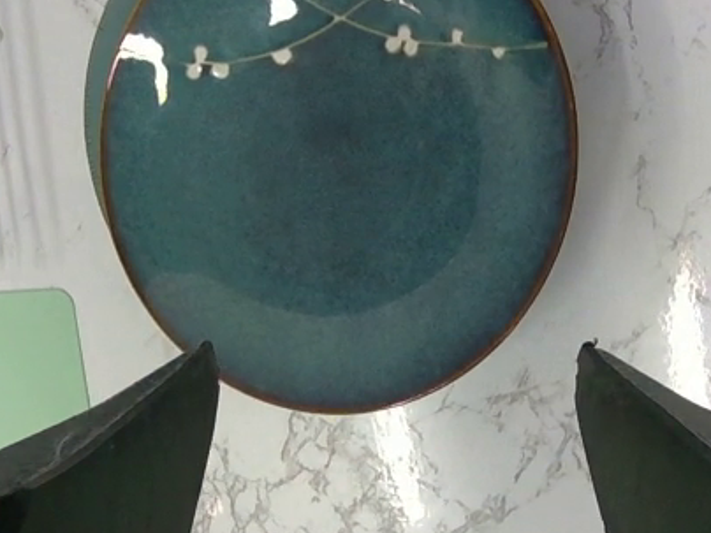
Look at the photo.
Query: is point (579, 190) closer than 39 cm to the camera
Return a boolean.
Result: true
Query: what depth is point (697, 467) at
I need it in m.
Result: 0.084 m
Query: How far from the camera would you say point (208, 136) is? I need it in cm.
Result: 32.4 cm
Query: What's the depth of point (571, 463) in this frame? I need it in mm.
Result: 300 mm
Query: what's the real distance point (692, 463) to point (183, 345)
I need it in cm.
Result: 26.0 cm
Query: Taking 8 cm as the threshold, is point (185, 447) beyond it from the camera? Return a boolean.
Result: true
